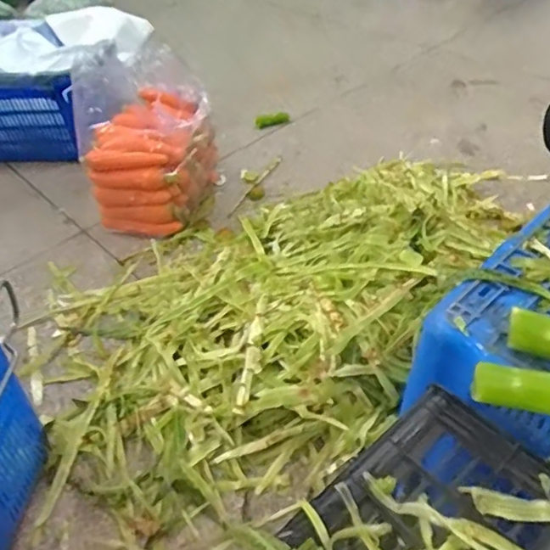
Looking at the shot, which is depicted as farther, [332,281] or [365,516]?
[332,281]

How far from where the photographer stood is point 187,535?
32.94 inches

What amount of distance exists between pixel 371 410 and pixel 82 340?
0.589m

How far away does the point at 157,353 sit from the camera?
101.1 centimetres

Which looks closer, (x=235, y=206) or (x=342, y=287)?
(x=342, y=287)

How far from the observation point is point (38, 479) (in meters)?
0.917

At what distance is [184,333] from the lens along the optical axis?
3.397ft

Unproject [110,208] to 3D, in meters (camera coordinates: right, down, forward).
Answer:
(-0.386, -0.157, 1.314)

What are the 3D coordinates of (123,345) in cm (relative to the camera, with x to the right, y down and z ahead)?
(-29.7, 13.9, 109.7)

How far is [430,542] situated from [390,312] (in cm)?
48.5

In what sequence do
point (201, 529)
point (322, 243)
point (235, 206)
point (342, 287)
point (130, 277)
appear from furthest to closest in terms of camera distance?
point (235, 206)
point (130, 277)
point (322, 243)
point (342, 287)
point (201, 529)

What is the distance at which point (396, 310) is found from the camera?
95.1 cm

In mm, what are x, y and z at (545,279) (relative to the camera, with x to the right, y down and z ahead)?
(327, 6, 677)

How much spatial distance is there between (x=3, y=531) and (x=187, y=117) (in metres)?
0.882

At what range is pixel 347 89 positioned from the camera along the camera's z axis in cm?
175.7

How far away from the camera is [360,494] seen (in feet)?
1.791

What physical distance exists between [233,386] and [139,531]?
26.3 centimetres

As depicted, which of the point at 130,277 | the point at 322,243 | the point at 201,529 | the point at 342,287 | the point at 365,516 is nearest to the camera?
the point at 365,516

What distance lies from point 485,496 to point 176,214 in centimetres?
95.4

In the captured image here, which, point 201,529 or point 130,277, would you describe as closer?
point 201,529

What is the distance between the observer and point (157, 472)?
2.901 ft

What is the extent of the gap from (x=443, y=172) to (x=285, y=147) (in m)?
0.432

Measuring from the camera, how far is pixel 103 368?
106.9 centimetres
